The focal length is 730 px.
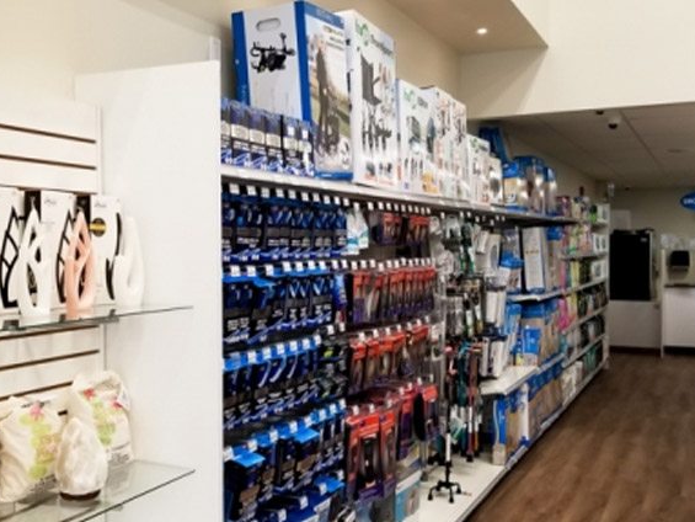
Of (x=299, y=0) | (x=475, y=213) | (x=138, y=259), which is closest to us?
(x=138, y=259)

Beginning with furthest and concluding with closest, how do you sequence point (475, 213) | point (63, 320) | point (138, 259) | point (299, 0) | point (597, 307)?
point (597, 307)
point (475, 213)
point (299, 0)
point (138, 259)
point (63, 320)

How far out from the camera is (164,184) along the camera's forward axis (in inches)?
87.6

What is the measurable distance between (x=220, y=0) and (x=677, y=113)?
4.66 meters

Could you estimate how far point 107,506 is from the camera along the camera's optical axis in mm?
1935

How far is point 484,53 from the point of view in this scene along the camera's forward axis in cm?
603

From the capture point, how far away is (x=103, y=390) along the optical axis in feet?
7.24

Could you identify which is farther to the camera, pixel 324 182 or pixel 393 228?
pixel 393 228

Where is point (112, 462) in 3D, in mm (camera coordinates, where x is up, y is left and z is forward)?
(-597, 697, 2173)

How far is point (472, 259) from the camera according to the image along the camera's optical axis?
16.6 feet

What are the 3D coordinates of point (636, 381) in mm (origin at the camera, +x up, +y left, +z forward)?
(-1560, -3762, 9437)

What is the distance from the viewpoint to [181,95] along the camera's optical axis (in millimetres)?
2192

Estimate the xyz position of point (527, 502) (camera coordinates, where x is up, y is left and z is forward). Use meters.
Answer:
(-1.61, -1.20, 4.84)

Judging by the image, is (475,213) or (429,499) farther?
(475,213)

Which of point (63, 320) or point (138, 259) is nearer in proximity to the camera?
point (63, 320)

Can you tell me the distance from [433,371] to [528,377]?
5.96 feet

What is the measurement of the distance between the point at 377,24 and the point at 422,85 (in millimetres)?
865

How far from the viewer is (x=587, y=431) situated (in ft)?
22.2

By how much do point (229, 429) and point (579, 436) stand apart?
501 centimetres

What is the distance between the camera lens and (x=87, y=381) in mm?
2203

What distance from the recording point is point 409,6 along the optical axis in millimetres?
4710

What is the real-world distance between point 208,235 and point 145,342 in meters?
0.41

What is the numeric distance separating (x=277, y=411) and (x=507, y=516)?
8.44 ft
